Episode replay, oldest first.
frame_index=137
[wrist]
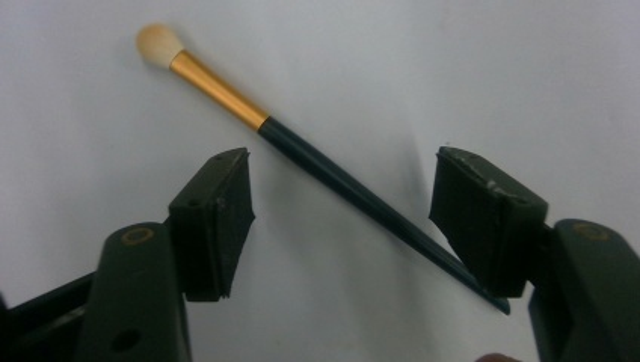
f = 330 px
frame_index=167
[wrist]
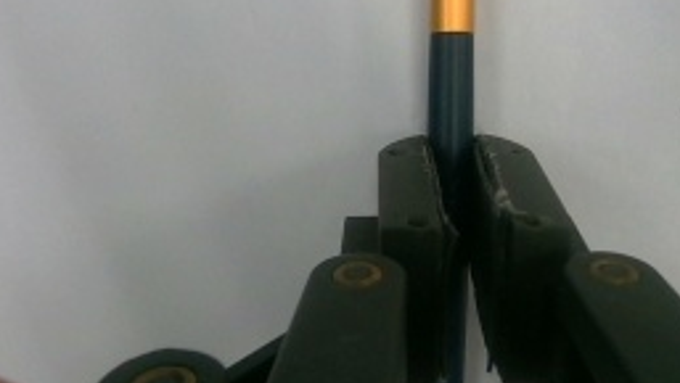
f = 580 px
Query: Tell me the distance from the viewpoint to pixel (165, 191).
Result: 0.115 m
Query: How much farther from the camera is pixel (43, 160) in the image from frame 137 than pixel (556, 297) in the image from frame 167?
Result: 0.042 m
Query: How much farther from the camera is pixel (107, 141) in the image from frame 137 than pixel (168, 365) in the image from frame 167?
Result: 0.050 m
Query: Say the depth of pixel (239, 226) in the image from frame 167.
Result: 0.114 m
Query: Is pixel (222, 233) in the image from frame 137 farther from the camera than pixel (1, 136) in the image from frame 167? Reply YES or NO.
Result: NO
